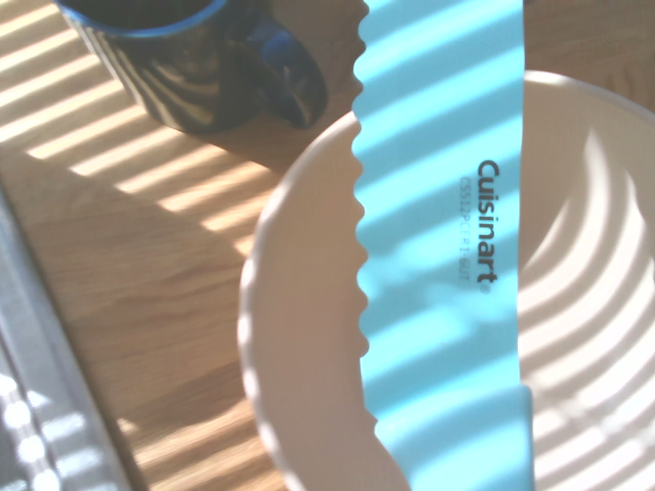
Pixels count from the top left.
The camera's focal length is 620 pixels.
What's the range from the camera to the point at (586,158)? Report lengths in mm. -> approximately 270 mm
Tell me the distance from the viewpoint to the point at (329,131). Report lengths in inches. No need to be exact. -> approximately 9 in
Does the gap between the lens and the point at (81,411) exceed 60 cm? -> no
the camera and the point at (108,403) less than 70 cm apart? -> yes
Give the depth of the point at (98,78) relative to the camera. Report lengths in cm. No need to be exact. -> approximately 32 cm
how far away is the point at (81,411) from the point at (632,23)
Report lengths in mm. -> approximately 338 mm
